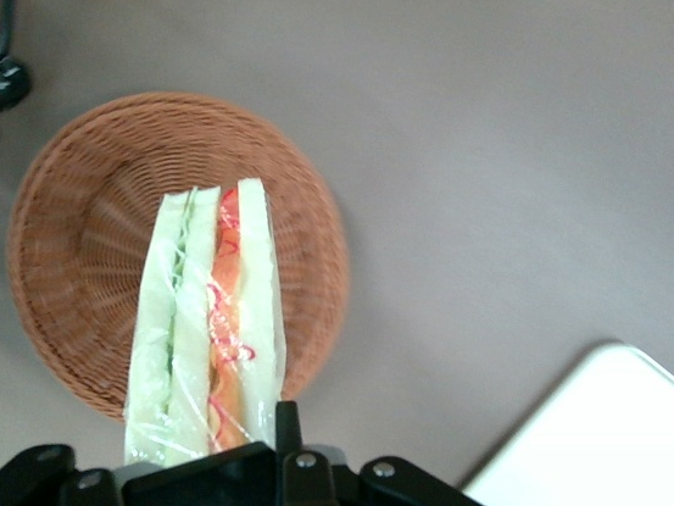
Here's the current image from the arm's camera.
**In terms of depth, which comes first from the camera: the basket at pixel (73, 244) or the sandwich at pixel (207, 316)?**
The sandwich.

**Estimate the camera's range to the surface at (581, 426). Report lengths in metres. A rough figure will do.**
0.44m.

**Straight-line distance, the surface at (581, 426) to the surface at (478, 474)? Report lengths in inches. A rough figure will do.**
4in.

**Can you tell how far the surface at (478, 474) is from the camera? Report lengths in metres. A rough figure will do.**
0.46m.

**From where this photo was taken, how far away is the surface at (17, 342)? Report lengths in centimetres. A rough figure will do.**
48cm.

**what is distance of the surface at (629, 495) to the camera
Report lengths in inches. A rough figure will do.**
18in.

